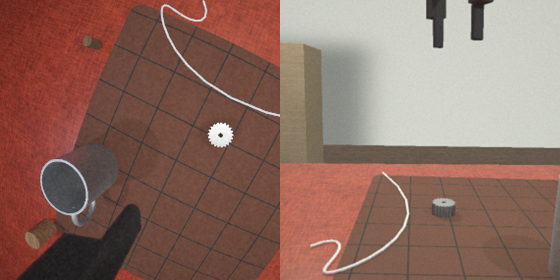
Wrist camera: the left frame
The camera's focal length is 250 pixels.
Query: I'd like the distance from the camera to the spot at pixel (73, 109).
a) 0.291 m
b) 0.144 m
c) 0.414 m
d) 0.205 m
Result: c
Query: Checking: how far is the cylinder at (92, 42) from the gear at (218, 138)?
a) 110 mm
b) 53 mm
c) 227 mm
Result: c
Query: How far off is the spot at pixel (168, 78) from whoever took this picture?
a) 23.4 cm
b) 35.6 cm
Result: b
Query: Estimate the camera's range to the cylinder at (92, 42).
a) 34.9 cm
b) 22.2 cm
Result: a
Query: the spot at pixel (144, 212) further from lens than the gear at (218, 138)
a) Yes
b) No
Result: a
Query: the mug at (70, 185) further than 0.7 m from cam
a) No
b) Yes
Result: a
